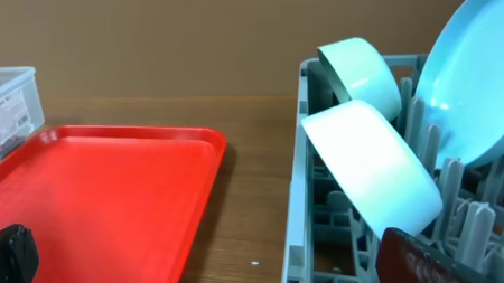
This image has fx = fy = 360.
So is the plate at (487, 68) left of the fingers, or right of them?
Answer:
right
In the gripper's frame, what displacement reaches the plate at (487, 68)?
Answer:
right by 0.270 m, down by 0.035 m and forward by 0.260 m
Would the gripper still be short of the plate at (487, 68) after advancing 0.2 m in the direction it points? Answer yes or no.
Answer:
yes
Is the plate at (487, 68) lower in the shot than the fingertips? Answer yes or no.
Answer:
no
